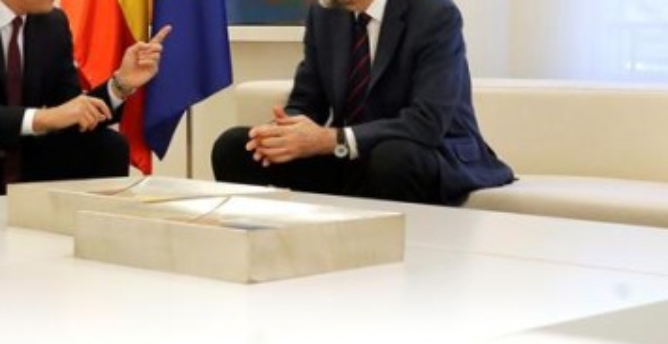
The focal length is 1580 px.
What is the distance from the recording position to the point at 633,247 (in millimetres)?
2462

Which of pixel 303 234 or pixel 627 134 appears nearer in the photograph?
pixel 303 234

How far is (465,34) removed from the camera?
5.96m

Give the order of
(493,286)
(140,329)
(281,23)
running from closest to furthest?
(140,329)
(493,286)
(281,23)

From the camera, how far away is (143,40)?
5545 millimetres

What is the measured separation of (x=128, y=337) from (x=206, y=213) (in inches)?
28.8

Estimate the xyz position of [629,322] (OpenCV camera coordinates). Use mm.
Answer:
(338, 172, 1838)

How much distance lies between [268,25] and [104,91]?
231 cm

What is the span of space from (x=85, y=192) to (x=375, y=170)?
5.42ft

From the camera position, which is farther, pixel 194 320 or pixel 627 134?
pixel 627 134

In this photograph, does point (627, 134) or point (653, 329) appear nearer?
point (653, 329)

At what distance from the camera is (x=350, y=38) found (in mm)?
4337

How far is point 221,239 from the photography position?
202cm

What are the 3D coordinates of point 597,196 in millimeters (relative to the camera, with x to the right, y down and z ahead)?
(658, 61, 4002)

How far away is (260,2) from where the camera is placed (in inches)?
264

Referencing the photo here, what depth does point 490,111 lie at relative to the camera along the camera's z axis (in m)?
4.85

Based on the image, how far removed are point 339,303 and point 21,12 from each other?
2.78m

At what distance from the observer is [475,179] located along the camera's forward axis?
4.19 meters

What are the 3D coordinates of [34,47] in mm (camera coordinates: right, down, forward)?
(-846, -352, 4441)

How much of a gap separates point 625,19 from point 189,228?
12.9 ft

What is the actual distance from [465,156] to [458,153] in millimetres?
31

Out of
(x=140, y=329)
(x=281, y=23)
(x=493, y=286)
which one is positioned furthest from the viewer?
(x=281, y=23)

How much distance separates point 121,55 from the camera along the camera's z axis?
18.0 feet
